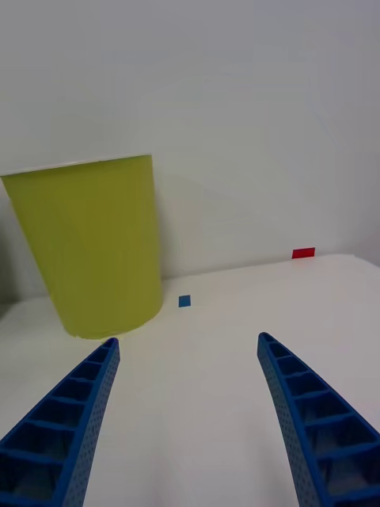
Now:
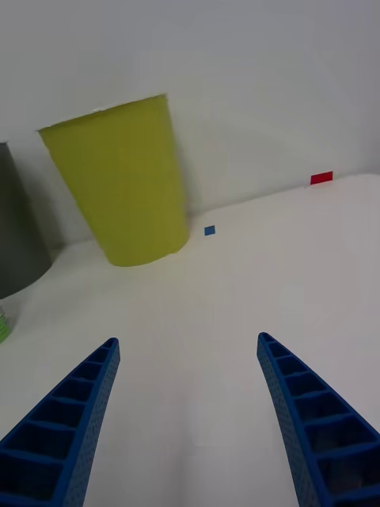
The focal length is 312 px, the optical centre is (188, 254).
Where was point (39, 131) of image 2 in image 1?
[2, 177]
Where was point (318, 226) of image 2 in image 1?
[305, 309]
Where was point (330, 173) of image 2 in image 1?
[312, 250]
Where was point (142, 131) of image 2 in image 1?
[123, 191]
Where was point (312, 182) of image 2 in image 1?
[293, 256]
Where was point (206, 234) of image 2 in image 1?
[180, 305]
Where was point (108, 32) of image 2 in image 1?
[99, 87]
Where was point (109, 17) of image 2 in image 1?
[102, 73]
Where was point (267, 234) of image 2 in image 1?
[249, 313]
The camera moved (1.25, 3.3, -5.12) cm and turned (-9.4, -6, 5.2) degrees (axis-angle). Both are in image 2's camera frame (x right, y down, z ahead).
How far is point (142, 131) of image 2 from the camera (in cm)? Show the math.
Match in image 1: (123, 191)
Lens distortion: small
With the camera's turn undone = (123, 191) rotated by (9.4, 6, -5.2) degrees = (146, 142)
Shift in y = 142 - 131 = 11 px
Pixels from centre = 142 - 254 = -112 px
Depth = (focal length × move down - pixels from centre × move ahead) / shift = (312 × 3.3 - (-112) × (-5.12)) / 11 = (1029.6 - 573.44) / 11 = 456.16 / 11 = 41.5 cm
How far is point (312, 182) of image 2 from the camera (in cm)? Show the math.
Match in image 1: (293, 256)
Lens distortion: small
With the camera's turn undone = (293, 256) rotated by (9.4, 6, -5.2) degrees = (330, 192)
Shift in x = 330 - 312 = 18 px
Pixels from centre = 330 - 188 = 142 px
Depth = (focal length × move right - pixels from centre × move ahead) / shift = (312 × 1.25 - 142 × (-5.12)) / 18 = (390 - (-727.04)) / 18 = 1117.04 / 18 = 62.1 cm
